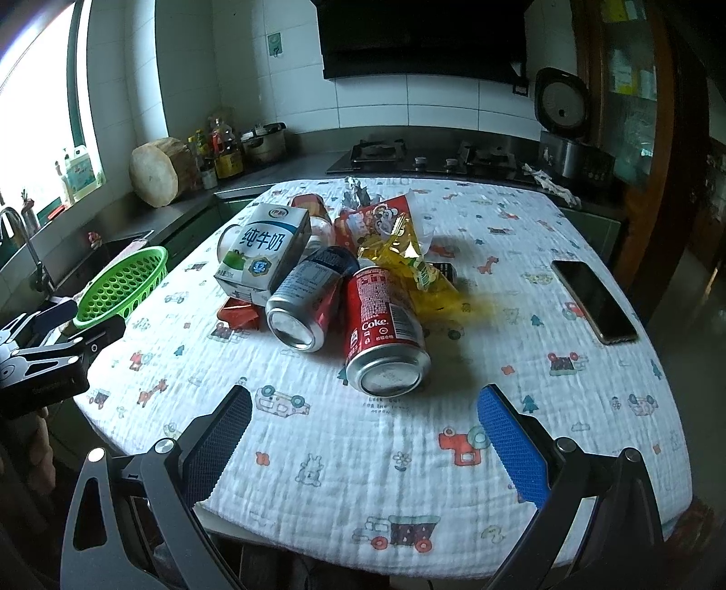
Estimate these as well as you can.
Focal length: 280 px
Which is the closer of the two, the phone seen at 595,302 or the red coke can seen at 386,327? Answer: red coke can
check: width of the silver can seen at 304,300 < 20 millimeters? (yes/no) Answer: no
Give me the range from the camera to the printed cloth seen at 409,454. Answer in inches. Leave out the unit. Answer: 7.4
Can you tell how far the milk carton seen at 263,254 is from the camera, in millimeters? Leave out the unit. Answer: 257
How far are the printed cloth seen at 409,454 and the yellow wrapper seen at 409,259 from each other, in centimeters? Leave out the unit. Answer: 16.7
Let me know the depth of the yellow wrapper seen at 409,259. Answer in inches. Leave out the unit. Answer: 9.8
